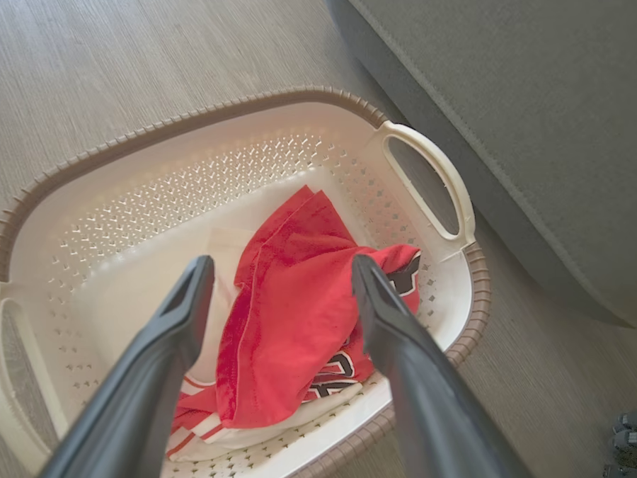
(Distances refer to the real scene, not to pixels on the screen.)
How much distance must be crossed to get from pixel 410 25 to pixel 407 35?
12 mm

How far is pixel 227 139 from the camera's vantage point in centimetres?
28.6

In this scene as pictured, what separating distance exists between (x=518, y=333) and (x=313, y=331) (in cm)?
31.3

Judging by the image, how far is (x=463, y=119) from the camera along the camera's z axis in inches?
14.07

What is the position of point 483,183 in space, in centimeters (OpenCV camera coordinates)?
(18.1, -6.1, 39.1)

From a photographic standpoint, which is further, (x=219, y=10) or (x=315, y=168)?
(x=219, y=10)

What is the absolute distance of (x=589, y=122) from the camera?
10.87 inches

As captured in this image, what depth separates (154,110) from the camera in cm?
40.8

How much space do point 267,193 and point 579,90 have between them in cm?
27.3

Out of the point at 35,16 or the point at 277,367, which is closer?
the point at 277,367

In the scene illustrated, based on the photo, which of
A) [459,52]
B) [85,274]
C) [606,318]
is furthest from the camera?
[606,318]

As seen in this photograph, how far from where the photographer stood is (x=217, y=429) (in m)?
0.242

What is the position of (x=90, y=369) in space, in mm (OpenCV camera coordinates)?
(-161, 93, 235)

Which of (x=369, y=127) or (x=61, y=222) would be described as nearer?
(x=61, y=222)

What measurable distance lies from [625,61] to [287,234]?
282 mm

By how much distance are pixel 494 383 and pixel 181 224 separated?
38.4 cm

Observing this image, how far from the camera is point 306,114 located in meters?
0.308

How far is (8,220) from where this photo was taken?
190 mm

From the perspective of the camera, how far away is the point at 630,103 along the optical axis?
9.90 inches

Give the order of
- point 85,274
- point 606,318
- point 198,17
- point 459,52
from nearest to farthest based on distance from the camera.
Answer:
1. point 85,274
2. point 459,52
3. point 606,318
4. point 198,17

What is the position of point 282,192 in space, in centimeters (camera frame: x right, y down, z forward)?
(-3.7, -4.7, 34.8)

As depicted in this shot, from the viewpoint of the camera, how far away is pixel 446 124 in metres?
0.385

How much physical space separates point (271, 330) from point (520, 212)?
0.936 feet
